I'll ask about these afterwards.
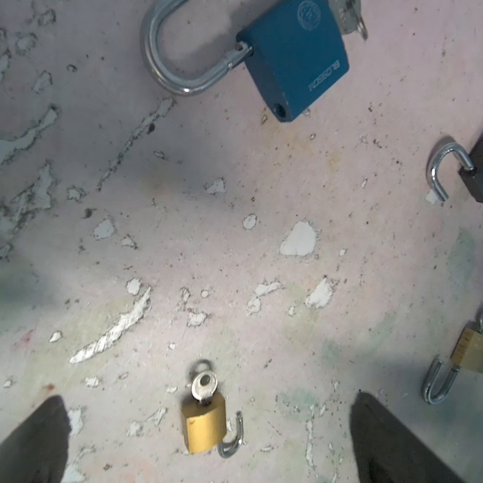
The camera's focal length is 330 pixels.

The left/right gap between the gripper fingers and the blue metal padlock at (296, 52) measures 0.04 m to the right.
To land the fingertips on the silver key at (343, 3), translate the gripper 0.06 m to the right, 0.10 m up and 0.11 m forward.
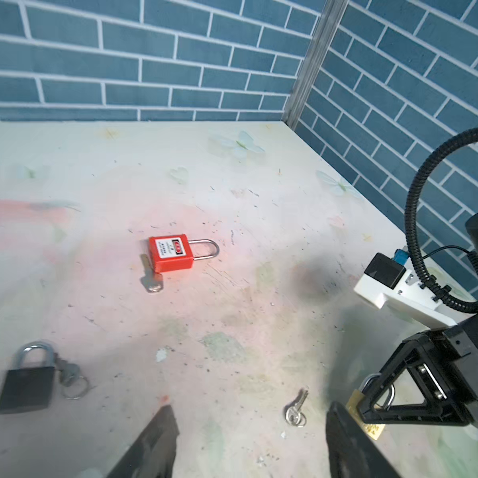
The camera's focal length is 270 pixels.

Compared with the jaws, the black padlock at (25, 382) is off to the left.
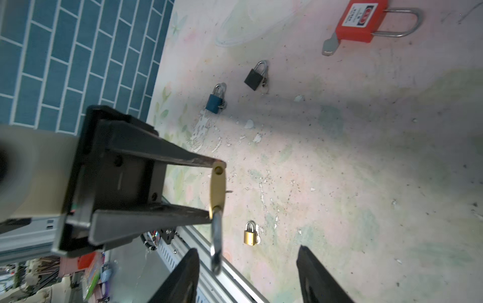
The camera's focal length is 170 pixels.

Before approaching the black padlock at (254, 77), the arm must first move 0.02 m to the right and 0.07 m up.
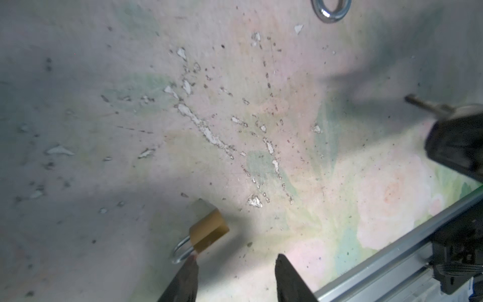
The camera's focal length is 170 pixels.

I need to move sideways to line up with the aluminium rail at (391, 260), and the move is 0.16 m to the right.
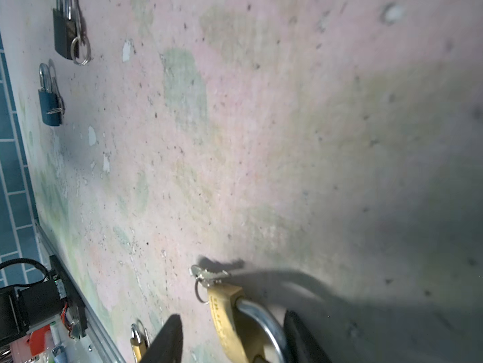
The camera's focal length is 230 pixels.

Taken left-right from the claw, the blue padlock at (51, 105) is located 0.20 m to the left.
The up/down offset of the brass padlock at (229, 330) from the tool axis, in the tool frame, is 0.01 m down.
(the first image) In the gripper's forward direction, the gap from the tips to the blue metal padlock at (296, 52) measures 0.08 m.
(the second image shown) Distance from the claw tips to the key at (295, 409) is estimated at 0.21 m.
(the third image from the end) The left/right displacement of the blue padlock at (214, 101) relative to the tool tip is 0.07 m to the left.
